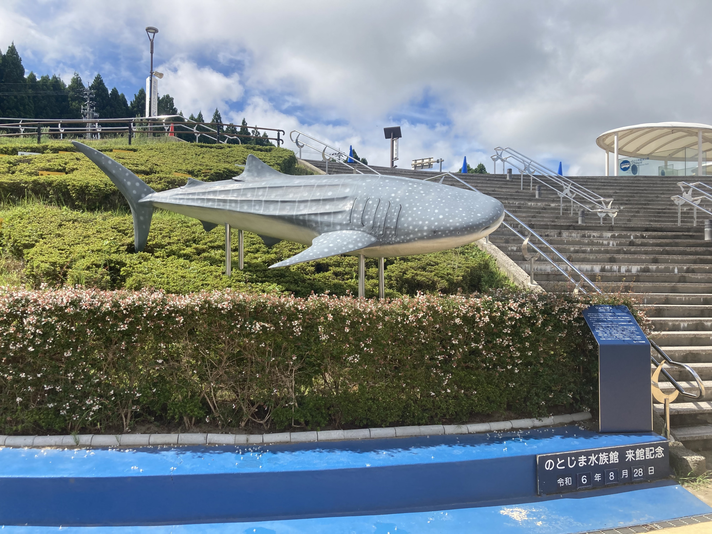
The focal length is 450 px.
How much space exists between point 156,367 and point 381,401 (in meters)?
2.33

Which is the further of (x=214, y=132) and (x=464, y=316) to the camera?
(x=214, y=132)

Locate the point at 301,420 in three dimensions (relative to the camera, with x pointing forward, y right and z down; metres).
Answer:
(4.62, -0.56, 1.58)

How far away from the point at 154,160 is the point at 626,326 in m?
13.3

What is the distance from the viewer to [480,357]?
486 centimetres

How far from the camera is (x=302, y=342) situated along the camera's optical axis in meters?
4.58

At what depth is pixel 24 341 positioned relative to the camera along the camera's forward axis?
4.28 meters

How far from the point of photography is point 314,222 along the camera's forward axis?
6164 mm

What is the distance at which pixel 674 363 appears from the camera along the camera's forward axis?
16.0ft

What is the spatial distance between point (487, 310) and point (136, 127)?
19.9m

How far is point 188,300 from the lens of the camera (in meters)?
4.50

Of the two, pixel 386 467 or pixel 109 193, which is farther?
pixel 109 193

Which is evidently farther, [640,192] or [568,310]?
[640,192]

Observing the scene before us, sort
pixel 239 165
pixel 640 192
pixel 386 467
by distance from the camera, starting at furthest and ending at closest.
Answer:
1. pixel 640 192
2. pixel 239 165
3. pixel 386 467

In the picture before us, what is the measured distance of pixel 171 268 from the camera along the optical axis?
7.39 m

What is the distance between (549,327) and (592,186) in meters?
15.9

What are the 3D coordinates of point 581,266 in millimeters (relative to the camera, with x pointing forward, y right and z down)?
(8867, 4476, -4)

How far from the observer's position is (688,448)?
4.98 m

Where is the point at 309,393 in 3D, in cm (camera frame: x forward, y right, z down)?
(471, -49, 133)

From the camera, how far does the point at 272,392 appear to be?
459cm

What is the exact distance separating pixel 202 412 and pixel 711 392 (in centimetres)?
601

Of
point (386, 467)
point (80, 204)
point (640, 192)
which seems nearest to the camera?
point (386, 467)

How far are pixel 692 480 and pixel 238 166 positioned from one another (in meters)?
13.2
